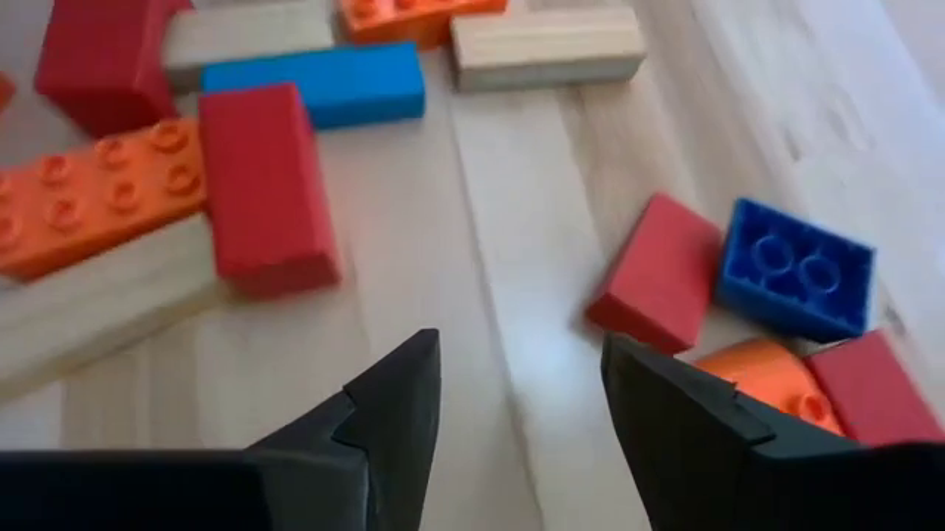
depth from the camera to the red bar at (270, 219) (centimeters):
13
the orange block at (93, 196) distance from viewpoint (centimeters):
14
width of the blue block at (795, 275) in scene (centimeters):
5
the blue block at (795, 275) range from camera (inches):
6
